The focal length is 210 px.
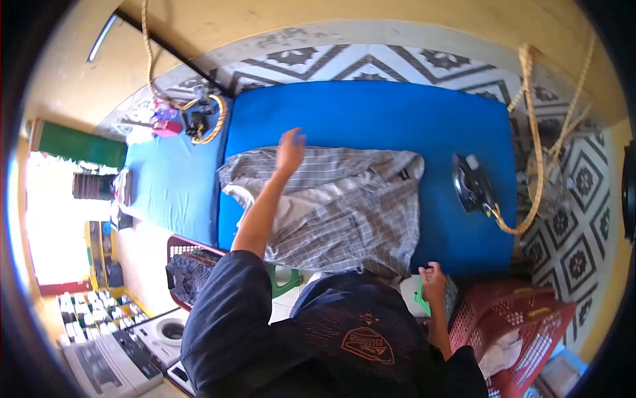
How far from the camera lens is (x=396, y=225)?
0.619 metres

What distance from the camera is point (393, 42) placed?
17.57 inches

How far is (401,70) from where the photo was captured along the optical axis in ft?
1.880

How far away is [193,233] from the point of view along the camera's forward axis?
0.774m

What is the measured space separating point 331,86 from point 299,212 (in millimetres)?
512

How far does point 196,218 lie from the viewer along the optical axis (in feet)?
2.556

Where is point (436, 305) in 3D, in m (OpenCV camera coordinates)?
(0.291, 0.299, 0.425)

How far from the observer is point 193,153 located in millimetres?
809

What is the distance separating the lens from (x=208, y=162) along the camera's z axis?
783 millimetres

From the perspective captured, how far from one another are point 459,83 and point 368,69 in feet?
1.150

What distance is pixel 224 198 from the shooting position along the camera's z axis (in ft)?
2.433

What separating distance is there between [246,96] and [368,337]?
0.933 meters

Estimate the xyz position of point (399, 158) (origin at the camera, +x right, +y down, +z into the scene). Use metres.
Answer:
(0.229, -0.106, 0.613)

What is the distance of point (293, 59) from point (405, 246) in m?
0.710

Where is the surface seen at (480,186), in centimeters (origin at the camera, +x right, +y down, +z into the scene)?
(50.2, -1.9, 52.7)

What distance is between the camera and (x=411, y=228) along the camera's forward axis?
23.47 inches
